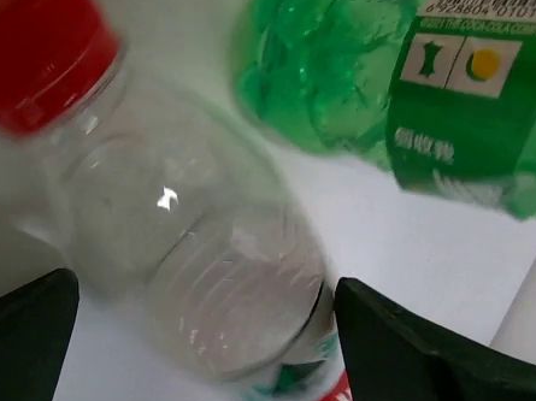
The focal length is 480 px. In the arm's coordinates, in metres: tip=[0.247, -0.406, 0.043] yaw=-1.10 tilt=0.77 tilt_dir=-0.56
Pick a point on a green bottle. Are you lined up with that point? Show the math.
Green bottle: at (416, 81)
Where the gripper would land if lowered straight down: (203, 281)
Offset right in the picture: about 0.031 m
Offset up in the picture: about 0.064 m
Picture right, in the arm's axes = (cos(yaw), sin(yaw)) = (cos(-1.10), sin(-1.10)) = (0.454, -0.891)
Picture up, in the arm's axes = (-sin(yaw), cos(yaw)) = (0.891, 0.454)
Move = offset right * picture right + offset up * picture up = 0.031 * (0.454, -0.891) + 0.064 * (0.891, 0.454) = (0.071, 0.001) m
Target = tip + move = (0.247, -0.406) + (0.071, 0.001) = (0.318, -0.405) m
Length of the move = sqrt(0.071^2 + 0.001^2) = 0.071 m
Lined up (within 0.02 m)? 0.071 >= 0.02, so no
